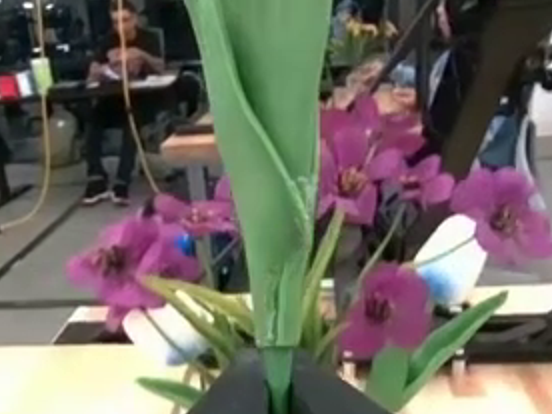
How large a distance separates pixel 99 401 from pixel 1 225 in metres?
3.890

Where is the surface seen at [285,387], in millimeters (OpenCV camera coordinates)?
(1, 25, 88)

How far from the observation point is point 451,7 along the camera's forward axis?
49.1 centimetres

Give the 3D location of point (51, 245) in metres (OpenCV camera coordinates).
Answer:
(-1.256, 0.209, 3.506)

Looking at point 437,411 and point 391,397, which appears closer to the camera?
point 391,397

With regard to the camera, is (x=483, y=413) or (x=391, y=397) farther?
(x=483, y=413)

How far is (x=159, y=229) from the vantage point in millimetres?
211

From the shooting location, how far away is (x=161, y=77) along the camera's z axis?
3869 millimetres

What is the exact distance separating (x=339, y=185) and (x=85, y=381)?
261 mm

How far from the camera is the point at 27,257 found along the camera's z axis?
3320 millimetres

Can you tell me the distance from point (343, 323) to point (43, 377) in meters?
0.259

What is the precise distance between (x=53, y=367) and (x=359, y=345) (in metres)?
0.265

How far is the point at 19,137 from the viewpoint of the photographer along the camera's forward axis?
4523 millimetres

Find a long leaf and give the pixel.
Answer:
(263, 81)

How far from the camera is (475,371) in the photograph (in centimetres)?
64.9

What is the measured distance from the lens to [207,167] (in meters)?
1.942

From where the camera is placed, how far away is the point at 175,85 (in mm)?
3806
